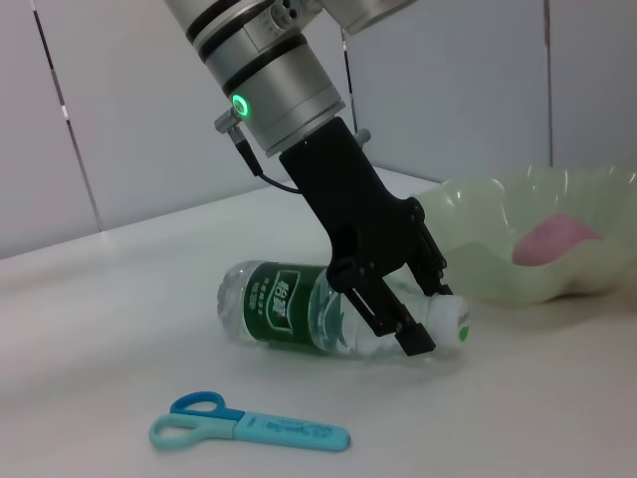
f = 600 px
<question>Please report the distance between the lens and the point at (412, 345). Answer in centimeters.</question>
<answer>37.8 centimeters.</answer>
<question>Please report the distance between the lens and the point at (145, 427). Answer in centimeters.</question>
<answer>38.0 centimeters.</answer>
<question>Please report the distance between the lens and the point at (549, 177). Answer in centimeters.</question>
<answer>56.1 centimeters.</answer>
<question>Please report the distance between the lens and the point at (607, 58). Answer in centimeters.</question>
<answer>51.7 centimeters.</answer>
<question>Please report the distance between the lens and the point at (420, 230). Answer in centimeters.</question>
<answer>37.3 centimeters.</answer>
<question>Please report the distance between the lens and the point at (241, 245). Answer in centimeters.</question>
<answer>67.8 centimeters.</answer>
